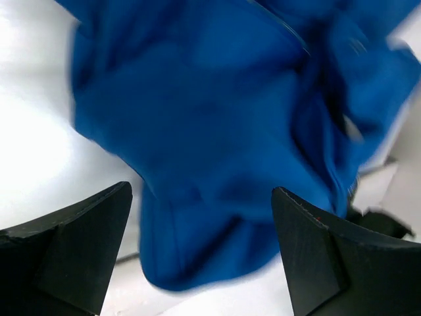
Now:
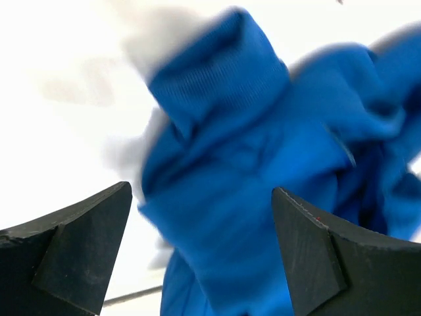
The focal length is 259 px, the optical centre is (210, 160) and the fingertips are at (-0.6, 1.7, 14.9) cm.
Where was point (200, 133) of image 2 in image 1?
[102, 22]
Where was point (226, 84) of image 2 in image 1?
out of view
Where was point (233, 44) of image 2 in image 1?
out of view
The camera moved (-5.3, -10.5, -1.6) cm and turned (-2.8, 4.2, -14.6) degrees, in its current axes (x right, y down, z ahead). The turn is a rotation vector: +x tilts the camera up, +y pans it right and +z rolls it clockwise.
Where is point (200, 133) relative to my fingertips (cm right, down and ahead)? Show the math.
Same point in image 1: (102, 22)
Lens distortion: small
With the camera's turn undone = (102, 22) rotated by (2.8, -4.2, 14.6) degrees = (118, -26)
Disparity in y = -26 - 133 = -159 px
Pixels from centre = -26 - 160 = -186 px
Depth = (focal length * move down - pixels from centre * move ahead) / disparity = (259 * (-10.5) - (-186) * (-1.6)) / (-159) = (-2719.5 - 297.6) / (-159) = -3017.1 / (-159) = 19.0 cm
Right of the camera = (x - centre x) * depth / focal length = (200 - 210) * 19.0 / 259 = -0.7 cm
Down from the camera = (y - centre y) * depth / focal length = (133 - 160) * 19.0 / 259 = -2.0 cm
From the fingertips = (right, down, depth) - fingertips = (-0.7, -2.0, 19.0) - (-0.6, 1.7, 14.9) = (-0.1, -3.7, 4.1) cm
Between the fingers? no
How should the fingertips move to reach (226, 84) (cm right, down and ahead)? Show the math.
Same point in image 1: out of view, so can't triangulate
Estimated depth: about 16.9 cm
Right of the camera = (x - centre x) * depth / focal length = (226 - 210) * 16.9 / 259 = 1.0 cm
Down from the camera = (y - centre y) * depth / focal length = (84 - 160) * 16.9 / 259 = -5.0 cm
From the fingertips = (right, down, depth) - fingertips = (1.0, -5.0, 16.9) - (-0.6, 1.7, 14.9) = (1.6, -6.7, 2.0) cm
Between the fingers? no
